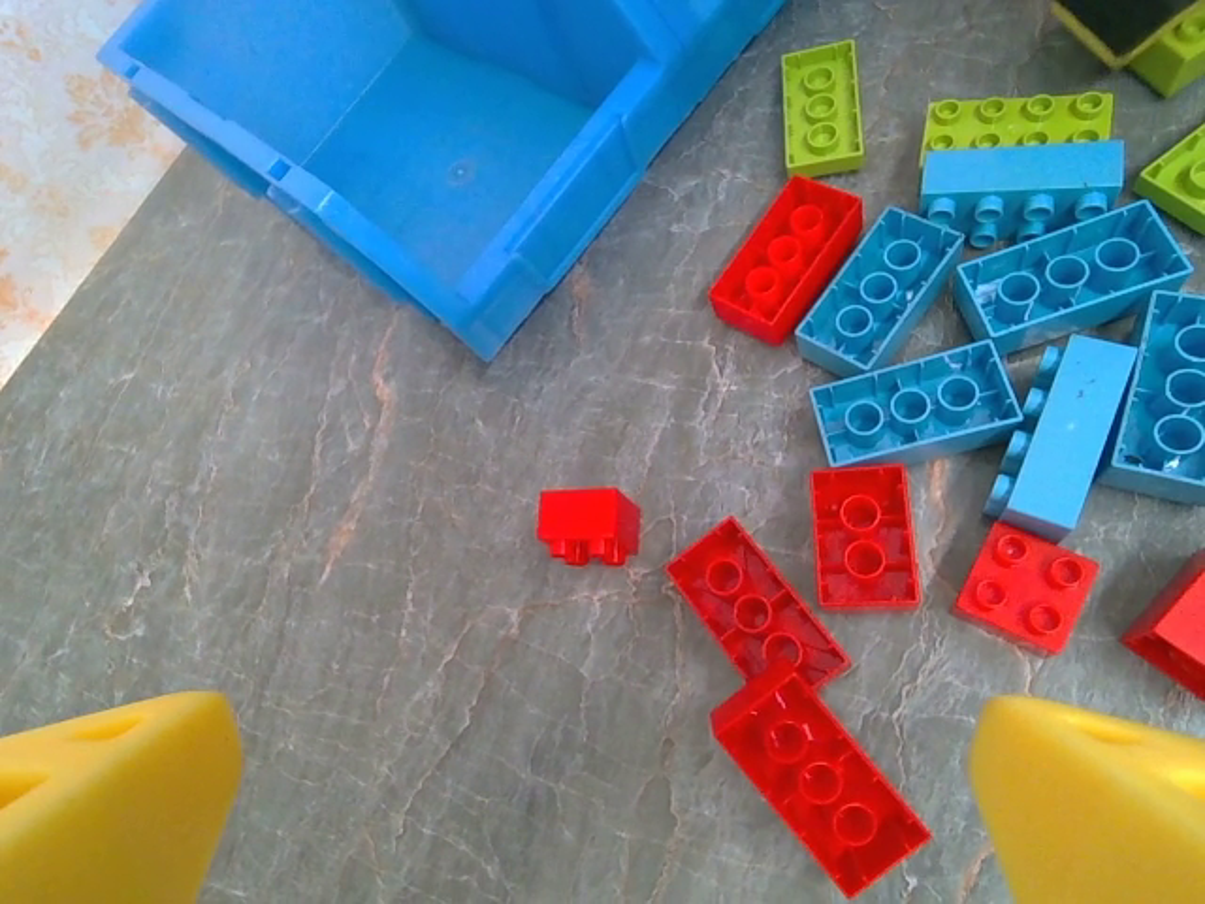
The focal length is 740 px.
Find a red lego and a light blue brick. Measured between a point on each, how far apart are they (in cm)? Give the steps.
Red lego: pixel (804, 236), depth ≈ 29.8 cm
Light blue brick: pixel (855, 328), depth ≈ 28.5 cm
Offset across the image ≈ 4.2 cm
Depth offset = 29.8 − 28.5 = 1.3 cm
Distance = √(offset across the image² + depth offset²) = √(4.2² + 1.3²) = 4.4 cm
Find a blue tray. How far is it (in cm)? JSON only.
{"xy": [458, 142], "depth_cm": 41.0}
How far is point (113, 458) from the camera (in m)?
0.426
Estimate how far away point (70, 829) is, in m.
0.066
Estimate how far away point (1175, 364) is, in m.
0.237
